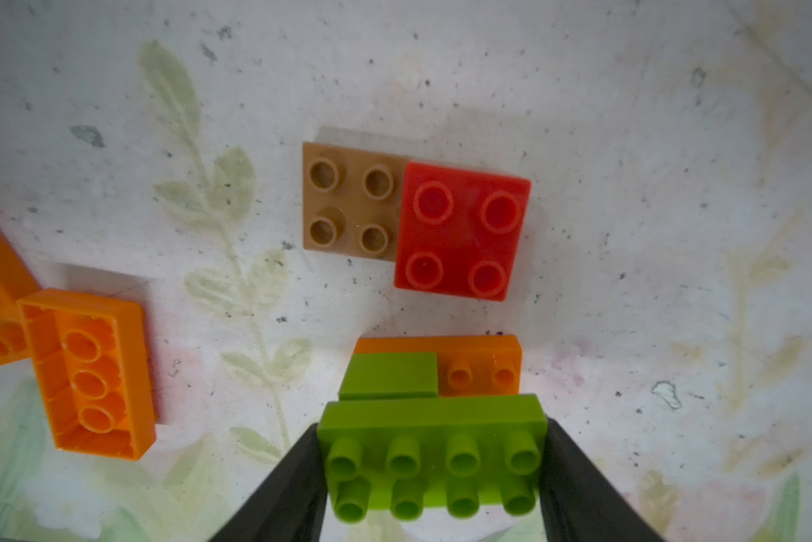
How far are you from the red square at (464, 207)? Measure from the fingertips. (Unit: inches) 2.7 in.
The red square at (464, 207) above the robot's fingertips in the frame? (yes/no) Yes.
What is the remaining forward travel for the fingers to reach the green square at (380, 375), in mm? 13 mm.
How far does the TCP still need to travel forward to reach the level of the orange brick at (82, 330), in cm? 2.1 cm.
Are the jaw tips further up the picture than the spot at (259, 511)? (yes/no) Yes.
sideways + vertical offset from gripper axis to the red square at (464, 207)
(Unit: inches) 0.3 in right / 2.6 in up.
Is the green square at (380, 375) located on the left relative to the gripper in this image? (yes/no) Yes.
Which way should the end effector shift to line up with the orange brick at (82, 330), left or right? Left.
